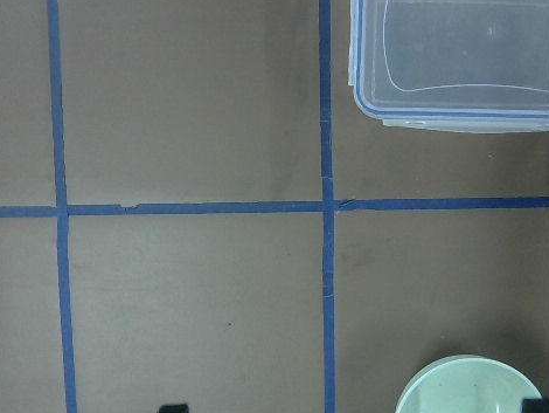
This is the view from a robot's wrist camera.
The spot at (67, 80) or the spot at (401, 76), which one's closer?
Answer: the spot at (401, 76)
camera to the spot at (327, 174) distance pls
Report lengths in meters. Roughly is fine.
Answer: about 0.49 m
Distance of the spot at (78, 295) from camera < 0.2 m?
Answer: no
What is the direct line distance between the spot at (327, 174) and the spot at (141, 25) (meters)? Roughly is fine.
Answer: about 0.21 m
camera to the spot at (32, 64) distance pls
Report lengths in meters. Roughly is fine.
Answer: about 0.51 m
